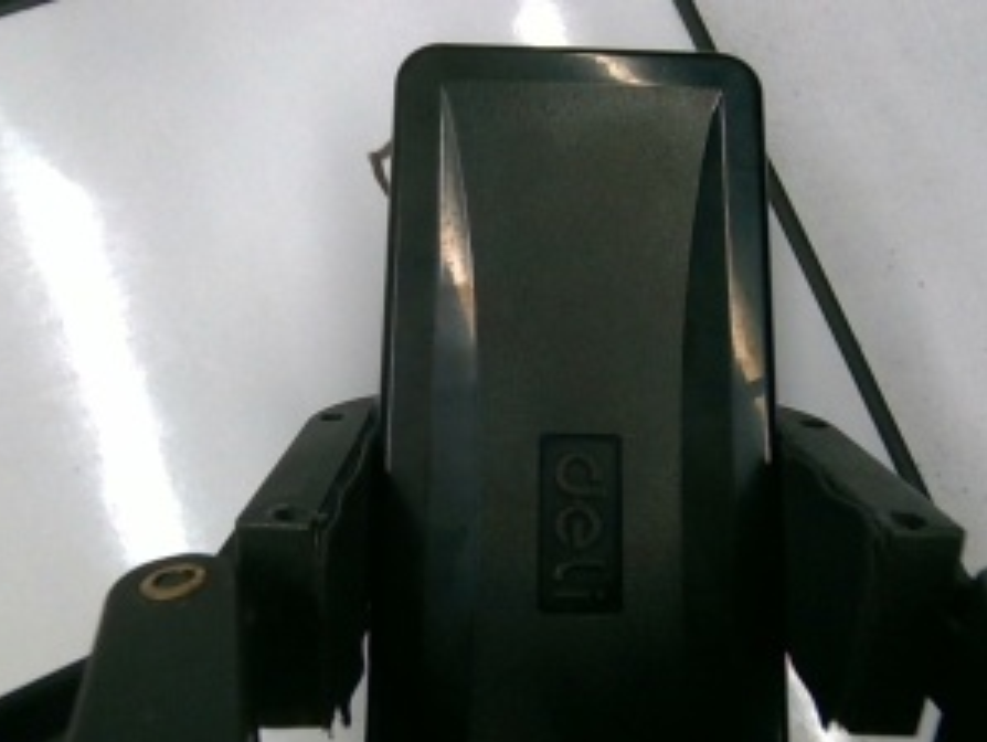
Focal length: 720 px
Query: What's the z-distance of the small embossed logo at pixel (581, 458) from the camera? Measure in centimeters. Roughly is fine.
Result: Roughly 7 centimeters from the viewpoint.
